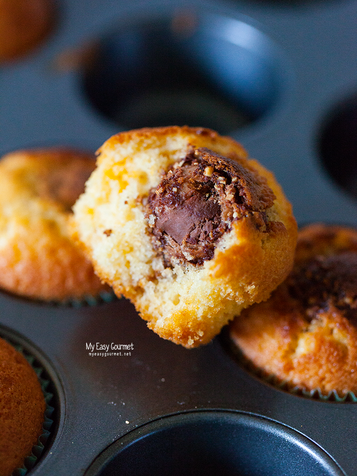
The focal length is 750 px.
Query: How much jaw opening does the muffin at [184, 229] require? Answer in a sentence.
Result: The muffin at [184, 229] measures 54 mm across.
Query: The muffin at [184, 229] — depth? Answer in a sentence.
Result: From where the picture was taken, the muffin at [184, 229] is about 177 mm away.
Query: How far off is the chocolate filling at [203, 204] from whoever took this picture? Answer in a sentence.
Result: The chocolate filling at [203, 204] appears at a camera distance of 176 mm.
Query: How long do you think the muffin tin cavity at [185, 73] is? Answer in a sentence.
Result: The true length of the muffin tin cavity at [185, 73], not its pixel size, is 81 mm.
